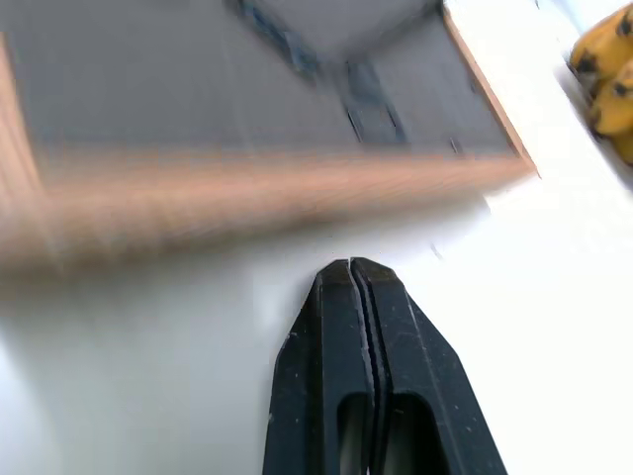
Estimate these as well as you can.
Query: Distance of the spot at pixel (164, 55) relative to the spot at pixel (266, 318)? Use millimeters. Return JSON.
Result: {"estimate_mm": 63}
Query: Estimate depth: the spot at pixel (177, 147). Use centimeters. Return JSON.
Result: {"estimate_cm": 7.6}
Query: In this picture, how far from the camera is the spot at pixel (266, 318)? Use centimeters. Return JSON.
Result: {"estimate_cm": 8.7}
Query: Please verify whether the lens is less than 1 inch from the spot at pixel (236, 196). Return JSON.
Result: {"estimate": false}
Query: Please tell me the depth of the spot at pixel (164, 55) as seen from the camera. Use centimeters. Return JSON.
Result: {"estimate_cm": 8.5}
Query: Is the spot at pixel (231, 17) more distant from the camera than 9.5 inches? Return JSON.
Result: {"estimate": false}
